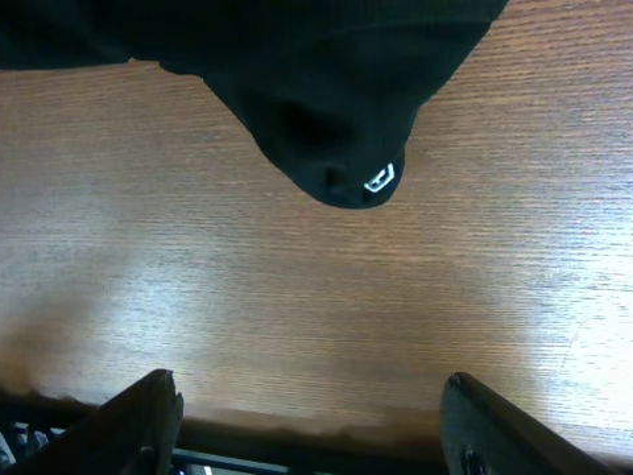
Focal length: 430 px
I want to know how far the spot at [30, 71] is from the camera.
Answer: Measured from the camera, the spot at [30, 71] is 9.2 inches away.
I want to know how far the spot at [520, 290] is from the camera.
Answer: Measured from the camera, the spot at [520, 290] is 8.4 inches away.
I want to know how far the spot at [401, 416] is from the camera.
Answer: Measured from the camera, the spot at [401, 416] is 10.4 inches away.
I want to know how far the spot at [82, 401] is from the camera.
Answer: Measured from the camera, the spot at [82, 401] is 13.7 inches away.
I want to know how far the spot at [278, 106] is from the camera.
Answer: Measured from the camera, the spot at [278, 106] is 7.0 inches away.
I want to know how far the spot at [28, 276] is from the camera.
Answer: Measured from the camera, the spot at [28, 276] is 11.9 inches away.
